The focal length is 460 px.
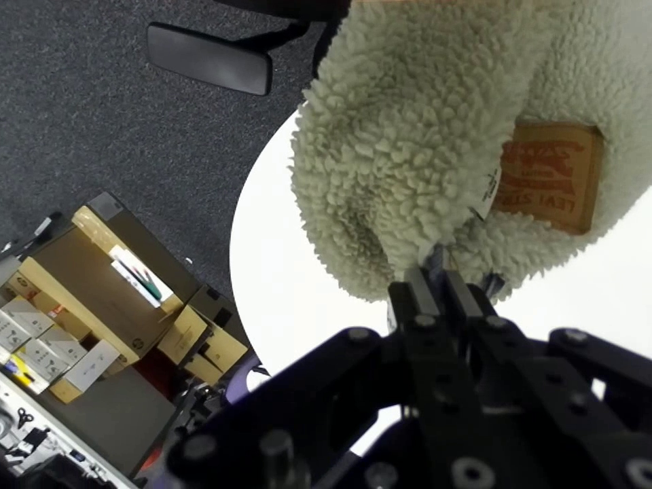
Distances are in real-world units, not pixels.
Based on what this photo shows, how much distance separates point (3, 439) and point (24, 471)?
22.0cm

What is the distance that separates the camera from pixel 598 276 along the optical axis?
2.531 ft

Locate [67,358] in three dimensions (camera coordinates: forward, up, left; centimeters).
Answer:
(194.3, -46.6, 105.5)

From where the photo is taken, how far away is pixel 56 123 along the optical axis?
2016 mm

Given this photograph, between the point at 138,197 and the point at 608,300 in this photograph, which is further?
the point at 138,197

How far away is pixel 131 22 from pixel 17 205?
1.314 metres

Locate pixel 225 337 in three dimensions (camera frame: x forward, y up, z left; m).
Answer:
(2.192, -0.434, 0.469)

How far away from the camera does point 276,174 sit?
2.885 feet

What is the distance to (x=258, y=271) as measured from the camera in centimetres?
102.7

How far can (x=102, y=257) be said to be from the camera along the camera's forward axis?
2120 mm

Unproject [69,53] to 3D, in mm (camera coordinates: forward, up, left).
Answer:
(1796, 725, 969)

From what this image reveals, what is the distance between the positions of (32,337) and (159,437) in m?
0.842

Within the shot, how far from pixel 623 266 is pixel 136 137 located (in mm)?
1773

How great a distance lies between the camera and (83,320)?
202.2 cm

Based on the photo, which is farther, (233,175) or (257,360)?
(233,175)

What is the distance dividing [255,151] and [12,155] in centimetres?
129.2

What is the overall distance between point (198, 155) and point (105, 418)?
1.283m

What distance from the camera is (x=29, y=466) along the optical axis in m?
2.130

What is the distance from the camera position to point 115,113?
1875 millimetres

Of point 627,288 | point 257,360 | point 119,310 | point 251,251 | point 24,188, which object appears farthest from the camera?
point 24,188

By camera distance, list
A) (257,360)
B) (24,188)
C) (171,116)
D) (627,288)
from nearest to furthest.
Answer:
(627,288) → (257,360) → (171,116) → (24,188)

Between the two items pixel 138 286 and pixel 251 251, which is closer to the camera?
pixel 251 251

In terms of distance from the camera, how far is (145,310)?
2.155m
